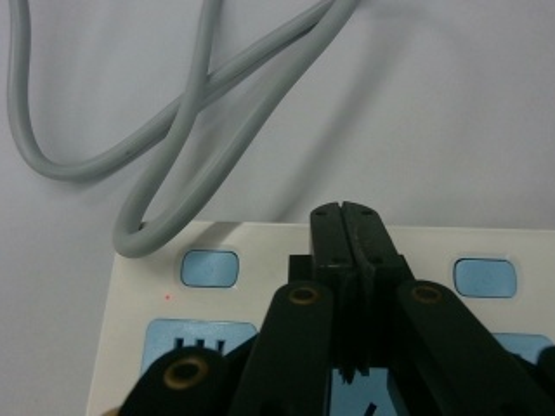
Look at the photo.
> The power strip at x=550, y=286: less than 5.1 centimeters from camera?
no
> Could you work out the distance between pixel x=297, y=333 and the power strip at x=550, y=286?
9.0 centimeters
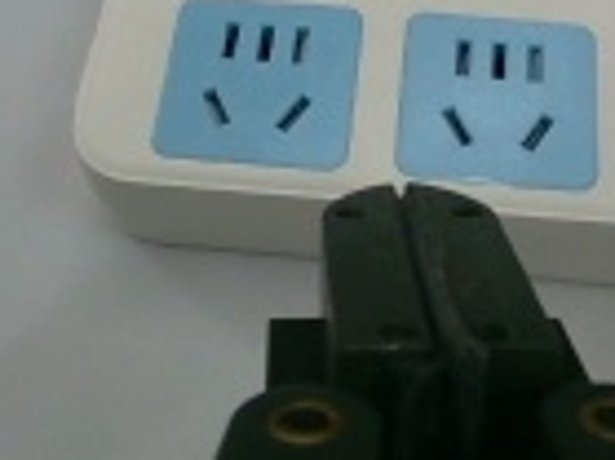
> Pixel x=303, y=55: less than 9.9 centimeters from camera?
no
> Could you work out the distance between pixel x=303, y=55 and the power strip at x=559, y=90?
4.7 centimeters
